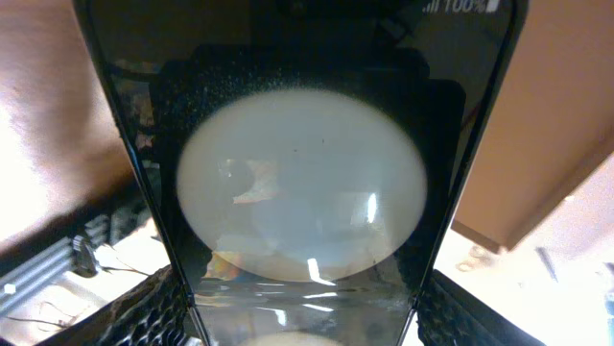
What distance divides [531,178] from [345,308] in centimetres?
88.9

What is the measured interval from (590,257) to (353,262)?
3.32 m

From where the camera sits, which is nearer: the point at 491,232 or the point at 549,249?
the point at 491,232

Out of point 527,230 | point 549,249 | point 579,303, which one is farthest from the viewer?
point 549,249

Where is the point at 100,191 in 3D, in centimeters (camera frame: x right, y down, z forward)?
(-25.5, 2.2, 37.9)

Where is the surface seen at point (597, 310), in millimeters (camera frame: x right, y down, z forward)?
(2068, 981, 2210)

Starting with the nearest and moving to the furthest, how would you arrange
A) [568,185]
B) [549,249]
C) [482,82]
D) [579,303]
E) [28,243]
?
[482,82] → [28,243] → [568,185] → [579,303] → [549,249]

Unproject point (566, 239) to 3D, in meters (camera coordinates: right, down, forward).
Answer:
(2.055, 0.526, 2.449)

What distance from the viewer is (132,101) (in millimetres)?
63

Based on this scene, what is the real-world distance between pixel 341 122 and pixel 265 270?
48mm

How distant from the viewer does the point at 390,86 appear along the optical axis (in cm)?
6.0

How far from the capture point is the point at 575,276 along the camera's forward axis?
8.112 feet

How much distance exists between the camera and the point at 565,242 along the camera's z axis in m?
2.46

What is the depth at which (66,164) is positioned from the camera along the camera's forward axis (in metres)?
0.31

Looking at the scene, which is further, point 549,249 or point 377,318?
point 549,249

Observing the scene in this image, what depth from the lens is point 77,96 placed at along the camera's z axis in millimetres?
287

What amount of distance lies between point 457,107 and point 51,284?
0.45 metres

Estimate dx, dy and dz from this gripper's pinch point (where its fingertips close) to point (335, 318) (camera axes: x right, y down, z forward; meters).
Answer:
(0.010, 0.013, 0.005)

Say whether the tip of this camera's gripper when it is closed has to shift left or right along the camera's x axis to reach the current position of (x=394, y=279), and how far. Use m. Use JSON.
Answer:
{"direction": "right", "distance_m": 0.026}

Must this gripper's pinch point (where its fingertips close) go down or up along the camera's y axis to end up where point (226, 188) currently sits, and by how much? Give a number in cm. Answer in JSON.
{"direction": "up", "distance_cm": 3.0}

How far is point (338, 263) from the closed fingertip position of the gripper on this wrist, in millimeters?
16

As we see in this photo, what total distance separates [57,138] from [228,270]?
0.977ft

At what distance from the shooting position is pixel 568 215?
236.6 centimetres

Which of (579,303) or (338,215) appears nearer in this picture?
(338,215)

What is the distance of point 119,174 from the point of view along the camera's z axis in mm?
399

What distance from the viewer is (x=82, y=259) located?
36.7cm
